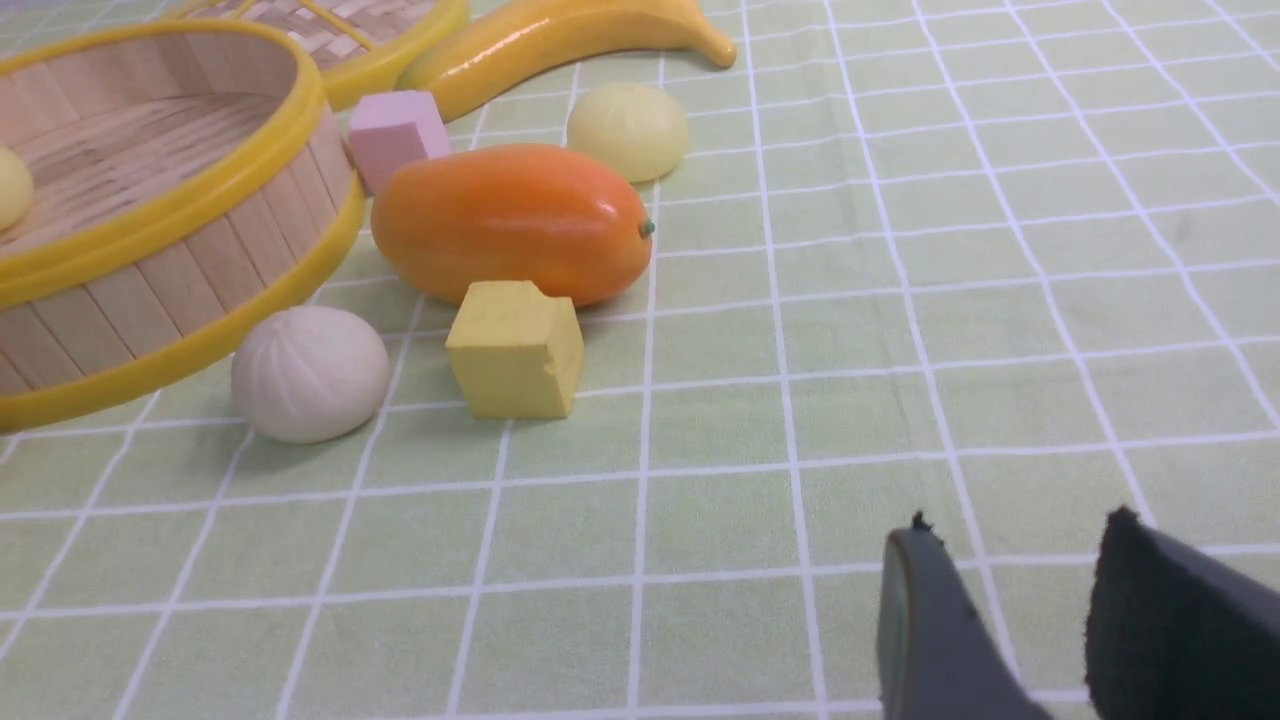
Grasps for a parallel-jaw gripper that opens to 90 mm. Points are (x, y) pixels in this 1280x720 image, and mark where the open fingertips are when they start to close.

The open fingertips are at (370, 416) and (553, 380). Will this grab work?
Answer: No

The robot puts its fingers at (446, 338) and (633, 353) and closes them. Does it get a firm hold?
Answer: Yes

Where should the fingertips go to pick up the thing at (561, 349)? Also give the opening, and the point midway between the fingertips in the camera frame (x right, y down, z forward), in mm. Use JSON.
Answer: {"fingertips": [[439, 383], [617, 349]], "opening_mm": 65, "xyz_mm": [-47, -4, 322]}

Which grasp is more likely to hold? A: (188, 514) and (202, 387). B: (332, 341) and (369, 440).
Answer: B

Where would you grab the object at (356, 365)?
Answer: [[221, 448], [419, 347]]

